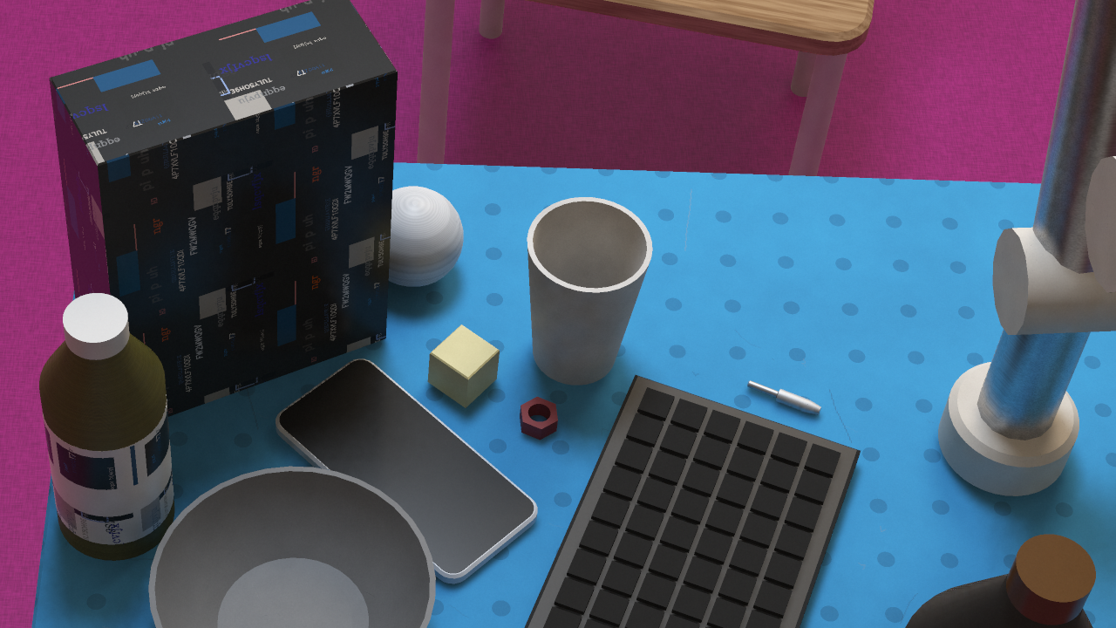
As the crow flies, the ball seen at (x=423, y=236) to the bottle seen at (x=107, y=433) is 0.25 m.
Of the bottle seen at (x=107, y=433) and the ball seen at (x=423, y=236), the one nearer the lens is the bottle.
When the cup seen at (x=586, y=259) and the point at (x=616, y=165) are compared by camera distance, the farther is the point at (x=616, y=165).
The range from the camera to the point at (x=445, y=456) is 1.25 m.
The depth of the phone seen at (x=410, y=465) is 1.24 m.
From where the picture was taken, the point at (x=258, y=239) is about 1.19 m away.
